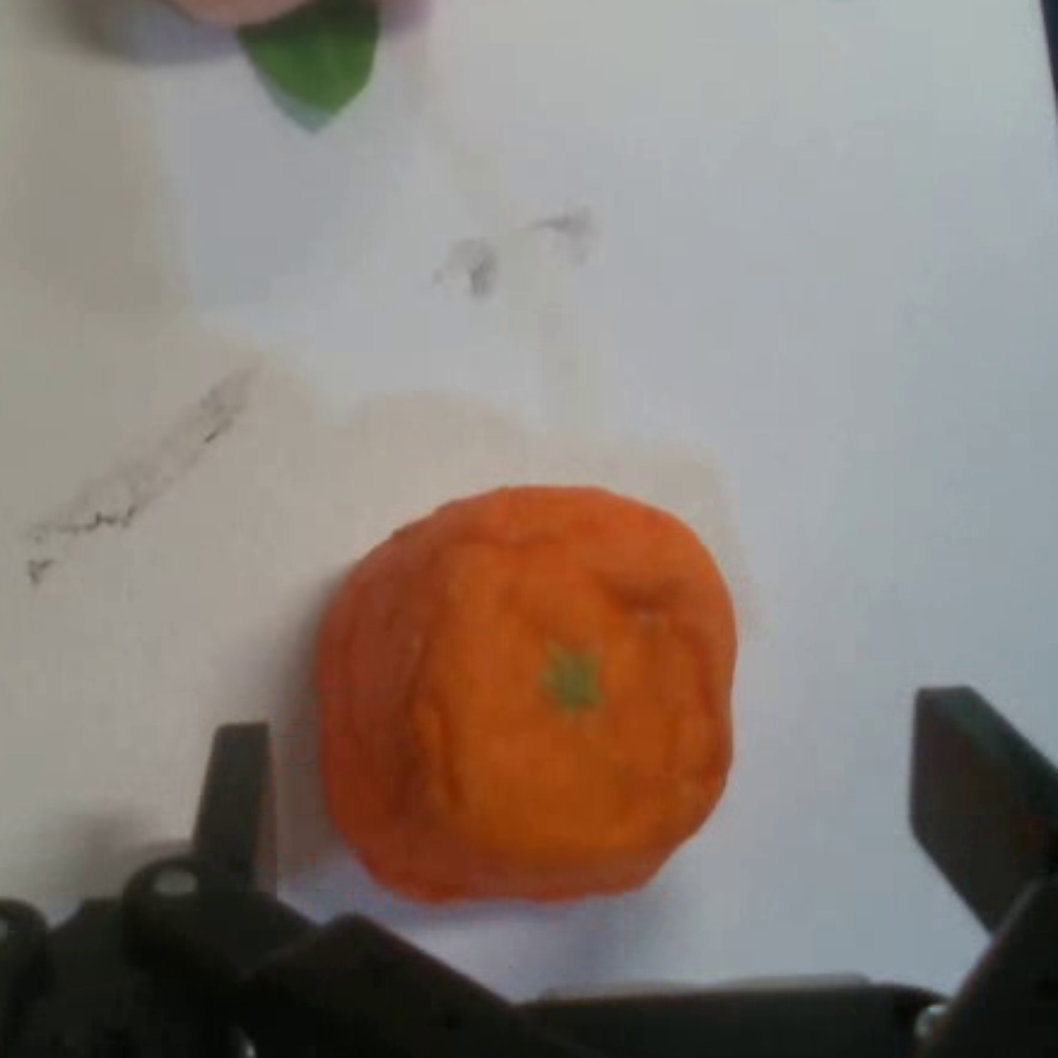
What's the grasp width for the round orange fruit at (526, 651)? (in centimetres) 5.9 centimetres.
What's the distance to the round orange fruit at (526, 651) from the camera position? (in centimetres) 19.6 centimetres.
